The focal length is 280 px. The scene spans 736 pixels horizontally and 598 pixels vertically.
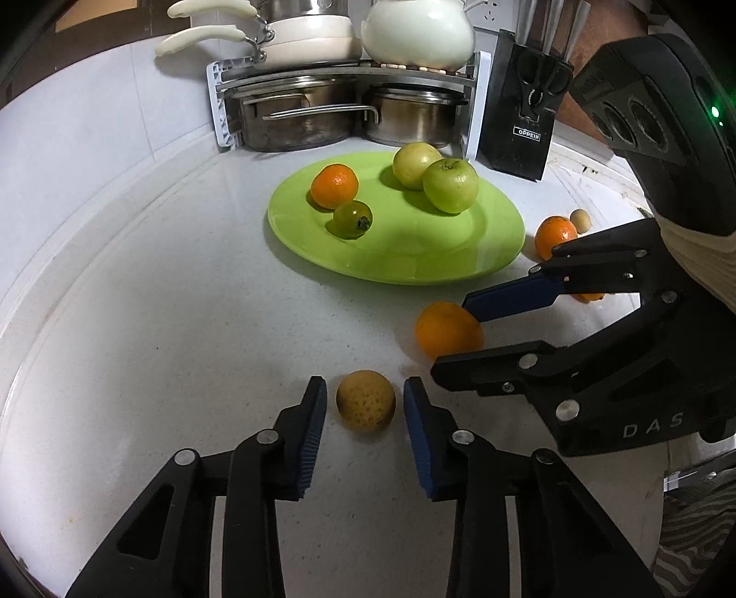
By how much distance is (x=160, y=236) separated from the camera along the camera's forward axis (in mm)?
227

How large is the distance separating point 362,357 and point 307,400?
0.055m

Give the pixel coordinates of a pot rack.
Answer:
(353, 69)

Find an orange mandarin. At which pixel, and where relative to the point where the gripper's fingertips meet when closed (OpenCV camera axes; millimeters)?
(334, 186), offset (-24, -135, 78)

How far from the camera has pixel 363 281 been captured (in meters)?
0.185

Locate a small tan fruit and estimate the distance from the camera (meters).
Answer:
(579, 221), 0.235 meters

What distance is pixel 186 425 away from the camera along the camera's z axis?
0.118m

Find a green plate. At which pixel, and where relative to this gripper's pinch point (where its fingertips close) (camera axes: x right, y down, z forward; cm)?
[414, 257], offset (3.3, -7.2, 5.4)

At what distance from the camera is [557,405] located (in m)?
0.064

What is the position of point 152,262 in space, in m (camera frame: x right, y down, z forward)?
(-0.193, -0.045, 0.201)

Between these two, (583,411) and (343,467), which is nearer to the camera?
(583,411)

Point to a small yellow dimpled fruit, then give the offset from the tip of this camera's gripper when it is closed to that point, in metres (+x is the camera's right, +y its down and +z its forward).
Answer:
[365, 400], offset (0.000, 0.000, -0.020)

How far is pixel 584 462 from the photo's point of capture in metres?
0.104

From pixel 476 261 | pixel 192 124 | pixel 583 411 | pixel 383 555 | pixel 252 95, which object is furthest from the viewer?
pixel 192 124

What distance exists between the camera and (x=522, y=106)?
0.257m

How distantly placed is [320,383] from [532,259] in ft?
0.659

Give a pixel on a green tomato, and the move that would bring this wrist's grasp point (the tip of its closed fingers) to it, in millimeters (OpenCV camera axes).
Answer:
(353, 220), offset (-8, -99, 59)

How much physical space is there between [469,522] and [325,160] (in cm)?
31.8

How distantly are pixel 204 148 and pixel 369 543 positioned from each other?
0.511m

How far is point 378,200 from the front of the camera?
0.246 metres

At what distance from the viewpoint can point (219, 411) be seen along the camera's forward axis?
0.412 feet

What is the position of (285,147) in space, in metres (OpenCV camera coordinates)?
(-0.116, -0.241, 0.352)

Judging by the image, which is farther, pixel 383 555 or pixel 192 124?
pixel 192 124
